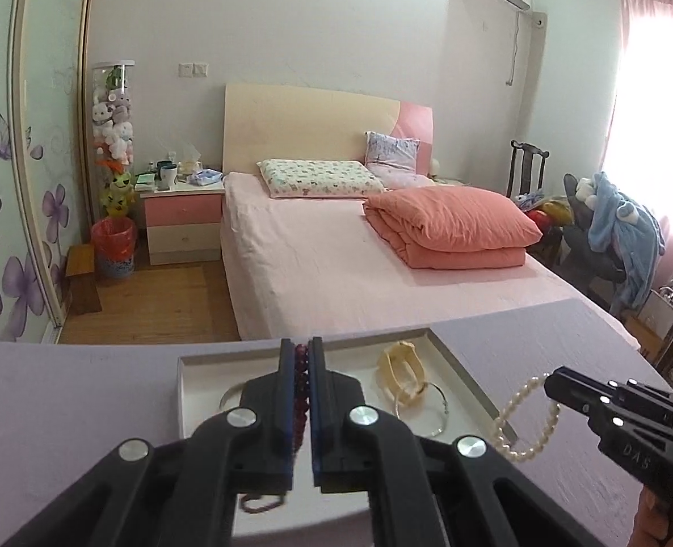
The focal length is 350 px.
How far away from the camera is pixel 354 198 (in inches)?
75.16

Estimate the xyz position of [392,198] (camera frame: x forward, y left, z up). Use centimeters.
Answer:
(150.3, -25.0, 32.9)

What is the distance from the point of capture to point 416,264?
135.2 cm

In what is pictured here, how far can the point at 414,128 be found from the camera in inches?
91.54

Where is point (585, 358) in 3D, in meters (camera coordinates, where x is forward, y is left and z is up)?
(0.496, -0.453, -0.153)

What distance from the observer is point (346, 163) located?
2.168 meters

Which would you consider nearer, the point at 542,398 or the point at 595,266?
the point at 542,398

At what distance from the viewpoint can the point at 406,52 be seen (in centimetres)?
208.5

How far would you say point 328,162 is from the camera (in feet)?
6.971

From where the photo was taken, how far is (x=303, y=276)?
117.8cm

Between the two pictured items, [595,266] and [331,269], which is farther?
[595,266]

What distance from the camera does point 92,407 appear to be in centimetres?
29.0

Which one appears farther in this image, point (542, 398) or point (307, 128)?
point (307, 128)

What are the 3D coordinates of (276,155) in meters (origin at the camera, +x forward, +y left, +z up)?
(2.059, 0.367, 0.732)

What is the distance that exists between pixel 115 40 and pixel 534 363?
2.334 meters

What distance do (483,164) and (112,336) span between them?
305.1cm

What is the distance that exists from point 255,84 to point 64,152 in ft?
3.880

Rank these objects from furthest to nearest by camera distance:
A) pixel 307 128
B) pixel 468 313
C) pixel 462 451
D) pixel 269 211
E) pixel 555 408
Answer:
1. pixel 307 128
2. pixel 269 211
3. pixel 468 313
4. pixel 555 408
5. pixel 462 451

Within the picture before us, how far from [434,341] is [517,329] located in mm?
210

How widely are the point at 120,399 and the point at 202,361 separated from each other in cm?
10.7

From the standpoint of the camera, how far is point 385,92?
2.188 m

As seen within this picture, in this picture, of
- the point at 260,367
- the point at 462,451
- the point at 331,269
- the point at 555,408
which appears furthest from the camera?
the point at 331,269

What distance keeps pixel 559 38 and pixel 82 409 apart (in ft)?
12.018
